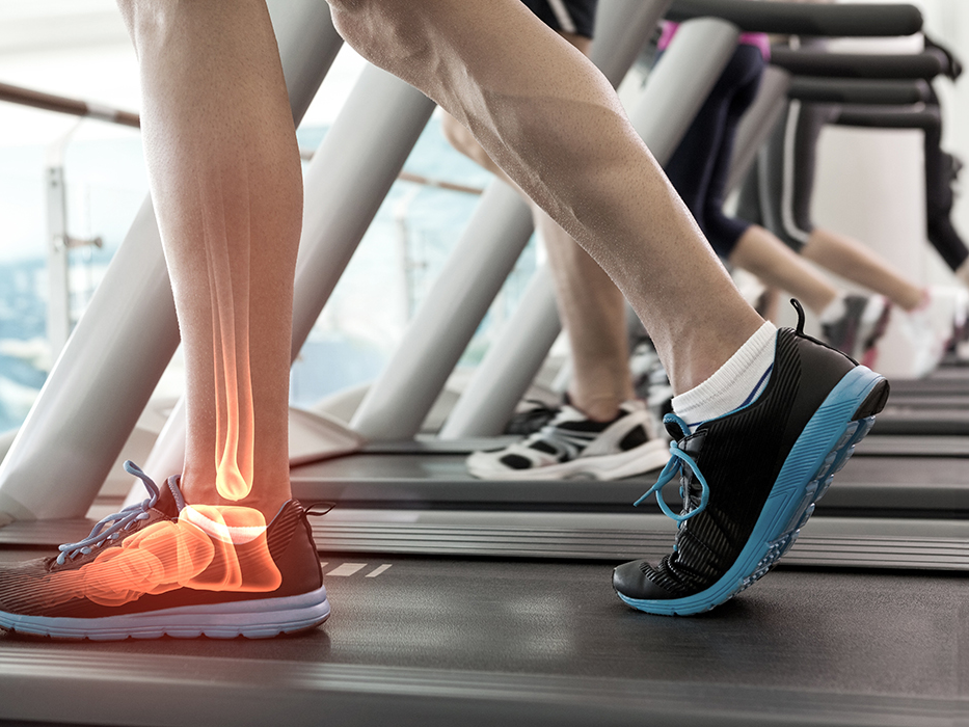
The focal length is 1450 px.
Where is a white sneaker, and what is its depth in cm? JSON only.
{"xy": [577, 449], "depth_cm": 190.9}
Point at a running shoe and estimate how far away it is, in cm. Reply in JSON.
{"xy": [152, 613], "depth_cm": 106.1}
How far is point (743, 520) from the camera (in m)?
1.053
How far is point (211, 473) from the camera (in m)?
1.071
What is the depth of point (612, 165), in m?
1.043
